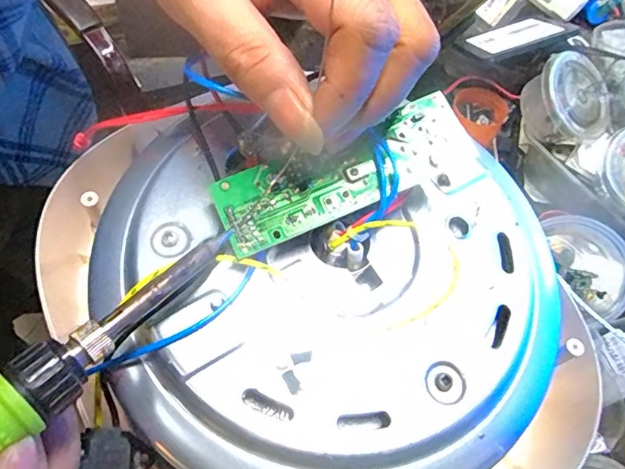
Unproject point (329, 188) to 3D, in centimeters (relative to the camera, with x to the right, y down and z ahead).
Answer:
(0.7, -1.9, 20.9)

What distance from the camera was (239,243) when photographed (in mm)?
201

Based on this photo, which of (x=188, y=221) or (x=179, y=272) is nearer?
(x=179, y=272)

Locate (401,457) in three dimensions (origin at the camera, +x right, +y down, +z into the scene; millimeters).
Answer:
(32, 82, 185)

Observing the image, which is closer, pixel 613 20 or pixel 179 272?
pixel 179 272

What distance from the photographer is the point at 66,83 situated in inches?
20.51

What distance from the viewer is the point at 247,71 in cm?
17.4

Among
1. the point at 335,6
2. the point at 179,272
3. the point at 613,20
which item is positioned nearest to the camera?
the point at 335,6

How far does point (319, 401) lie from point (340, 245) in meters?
0.06

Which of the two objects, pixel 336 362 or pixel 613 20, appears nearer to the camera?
pixel 336 362

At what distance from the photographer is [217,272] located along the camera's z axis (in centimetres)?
20.9

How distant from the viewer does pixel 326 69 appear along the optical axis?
0.547ft

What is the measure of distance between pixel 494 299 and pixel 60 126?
49.5cm

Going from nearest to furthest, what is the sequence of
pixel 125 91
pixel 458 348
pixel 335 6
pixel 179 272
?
pixel 335 6 → pixel 179 272 → pixel 458 348 → pixel 125 91

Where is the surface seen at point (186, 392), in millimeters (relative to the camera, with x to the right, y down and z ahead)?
(-46, 58, 187)

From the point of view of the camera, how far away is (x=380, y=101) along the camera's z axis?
0.602 feet

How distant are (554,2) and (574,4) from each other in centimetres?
1.8

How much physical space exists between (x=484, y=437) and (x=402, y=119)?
0.439 feet

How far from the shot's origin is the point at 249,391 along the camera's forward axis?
18.7 centimetres

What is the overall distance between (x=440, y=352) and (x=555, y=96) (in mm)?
315

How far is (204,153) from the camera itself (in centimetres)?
23.2

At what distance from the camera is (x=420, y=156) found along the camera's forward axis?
21.4cm
